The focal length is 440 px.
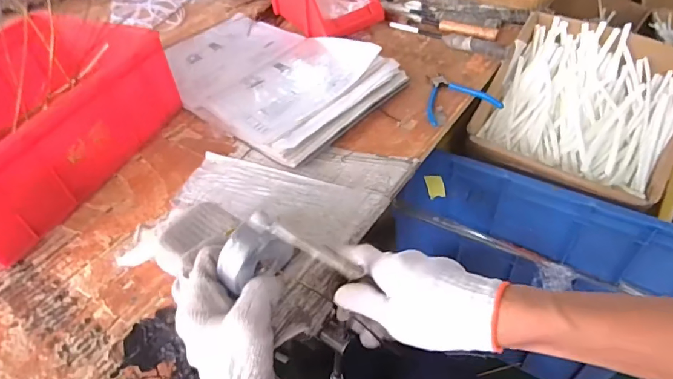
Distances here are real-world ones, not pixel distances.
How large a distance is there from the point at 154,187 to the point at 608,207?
71.8 cm

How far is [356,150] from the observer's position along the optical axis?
2.308 ft

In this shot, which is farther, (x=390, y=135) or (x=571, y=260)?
(x=571, y=260)

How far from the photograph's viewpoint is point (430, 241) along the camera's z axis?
39.16 inches

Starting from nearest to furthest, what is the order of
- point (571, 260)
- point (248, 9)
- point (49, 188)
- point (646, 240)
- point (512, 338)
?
point (512, 338) → point (49, 188) → point (646, 240) → point (571, 260) → point (248, 9)

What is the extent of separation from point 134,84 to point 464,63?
1.947 ft

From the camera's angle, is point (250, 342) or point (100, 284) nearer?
point (250, 342)

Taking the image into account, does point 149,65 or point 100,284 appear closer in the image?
point 100,284

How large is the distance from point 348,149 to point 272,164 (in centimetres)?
12.3

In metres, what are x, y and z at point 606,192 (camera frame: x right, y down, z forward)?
(0.442, 0.005, 0.727)

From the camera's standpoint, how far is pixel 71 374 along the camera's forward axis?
489 millimetres

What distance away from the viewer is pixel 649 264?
0.733 meters

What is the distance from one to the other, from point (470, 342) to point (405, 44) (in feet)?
2.330

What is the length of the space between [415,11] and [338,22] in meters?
0.194

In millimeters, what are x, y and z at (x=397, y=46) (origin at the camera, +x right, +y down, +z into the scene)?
(127, -294, 915)

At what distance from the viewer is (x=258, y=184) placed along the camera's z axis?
666mm

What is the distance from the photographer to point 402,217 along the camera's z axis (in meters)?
1.007

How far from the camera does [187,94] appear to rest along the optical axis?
821mm

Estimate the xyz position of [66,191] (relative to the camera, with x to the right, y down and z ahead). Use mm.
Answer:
(-389, 3, 640)

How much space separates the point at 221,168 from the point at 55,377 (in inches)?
13.48

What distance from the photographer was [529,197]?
2.531 ft

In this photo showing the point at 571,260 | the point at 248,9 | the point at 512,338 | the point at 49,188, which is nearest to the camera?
the point at 512,338

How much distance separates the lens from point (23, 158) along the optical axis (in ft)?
1.866
